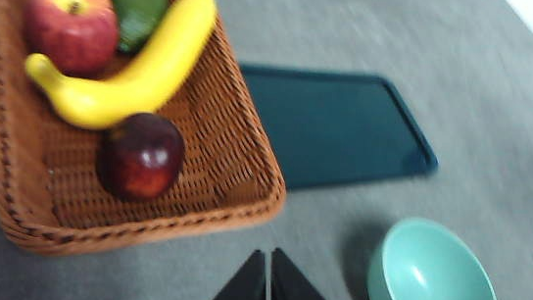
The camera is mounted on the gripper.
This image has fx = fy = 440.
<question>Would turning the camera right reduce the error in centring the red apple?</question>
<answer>no</answer>
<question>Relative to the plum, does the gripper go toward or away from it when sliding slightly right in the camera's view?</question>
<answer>away from</answer>
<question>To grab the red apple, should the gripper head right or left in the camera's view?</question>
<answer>left</answer>
